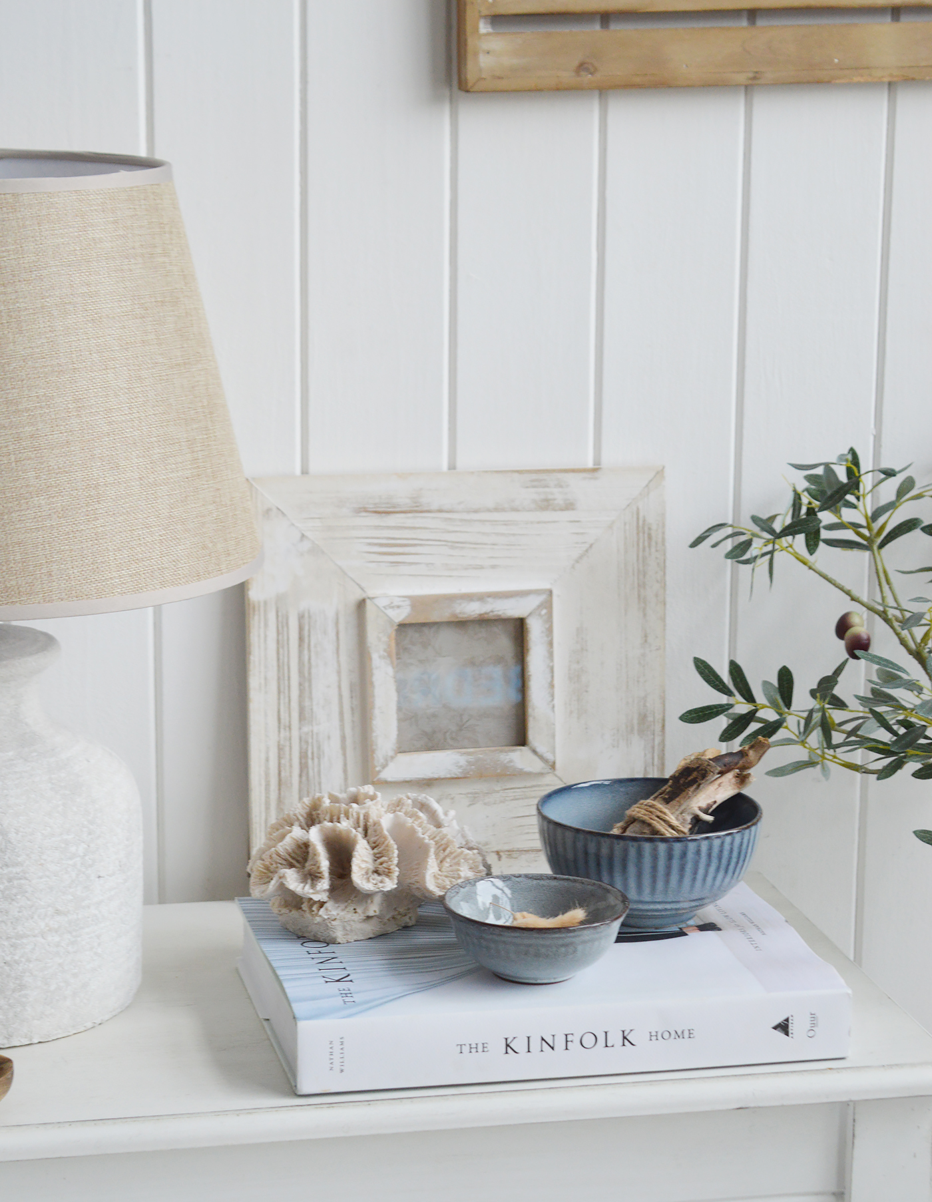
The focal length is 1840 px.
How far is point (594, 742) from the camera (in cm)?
118.3
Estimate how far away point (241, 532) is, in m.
0.953
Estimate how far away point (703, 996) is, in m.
0.940
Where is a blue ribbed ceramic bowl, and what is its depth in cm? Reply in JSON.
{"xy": [646, 858], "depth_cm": 98.9}
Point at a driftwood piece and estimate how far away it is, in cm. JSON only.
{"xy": [693, 791], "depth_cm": 102.9}
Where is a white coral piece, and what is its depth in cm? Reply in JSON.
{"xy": [360, 862], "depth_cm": 97.9}
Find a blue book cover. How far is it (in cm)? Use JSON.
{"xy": [542, 1024], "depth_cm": 92.4}
